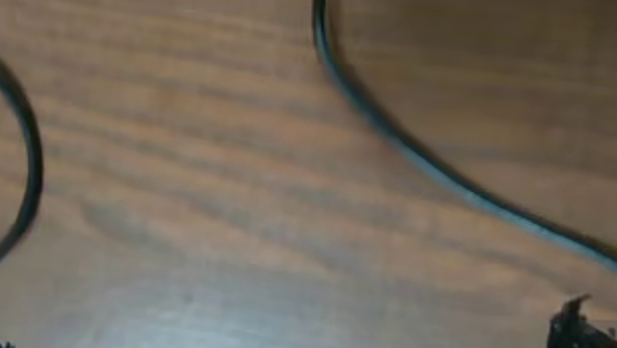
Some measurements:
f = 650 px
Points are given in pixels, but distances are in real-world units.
point-to-point distance the point at (0,203)–the point at (30,257): 2.5 cm
the point at (0,203) z distance from camera: 25.0 cm
the point at (398,1) depth (from camera): 24.5 cm
the point at (30,257) distance to camera: 24.8 cm
